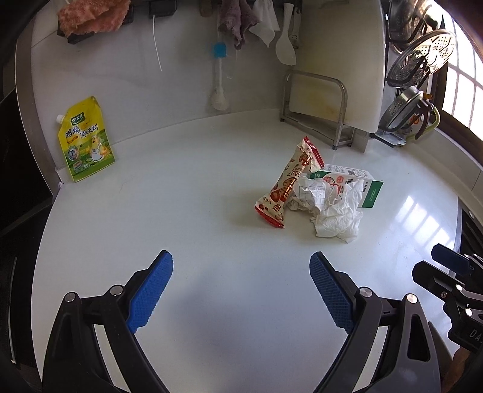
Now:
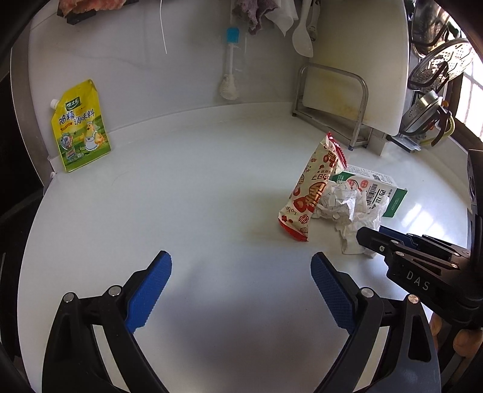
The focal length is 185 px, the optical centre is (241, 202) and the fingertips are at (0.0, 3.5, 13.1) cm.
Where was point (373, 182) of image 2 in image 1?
[348, 177]
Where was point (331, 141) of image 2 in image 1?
[307, 143]
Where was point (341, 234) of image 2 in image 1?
[315, 222]
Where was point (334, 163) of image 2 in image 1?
[306, 162]
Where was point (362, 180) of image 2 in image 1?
[337, 176]
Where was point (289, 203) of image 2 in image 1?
[266, 195]
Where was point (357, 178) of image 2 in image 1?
[333, 175]
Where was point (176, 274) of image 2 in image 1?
[177, 273]
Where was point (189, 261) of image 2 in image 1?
[188, 259]
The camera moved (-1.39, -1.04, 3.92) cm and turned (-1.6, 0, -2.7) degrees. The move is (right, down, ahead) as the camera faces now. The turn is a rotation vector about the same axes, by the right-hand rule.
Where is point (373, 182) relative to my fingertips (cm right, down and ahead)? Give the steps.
In image 1: (348, 177)
Lens distortion: too large to triangulate
Depth by eye ~ 18.6 cm
Right of the camera ~ 16.4 cm
Down from the camera ~ -2.5 cm
From the fingertips = (right, down, depth) - fingertips = (16.4, -2.5, 18.6) - (0.0, 3.5, 13.1) = (16.4, -6.0, 5.5) cm
If I closed now, would that point be between the fingertips? no
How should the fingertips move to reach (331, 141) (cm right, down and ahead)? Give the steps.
In image 1: (307, 143)
Lens distortion: too large to triangulate
Depth by eye ~ 17.9 cm
Right of the camera ~ 9.9 cm
Down from the camera ~ -6.7 cm
From the fingertips = (right, down, depth) - fingertips = (9.9, -6.7, 17.9) - (0.0, 3.5, 13.1) = (9.9, -10.2, 4.8) cm
If I closed now, would that point be between the fingertips? no
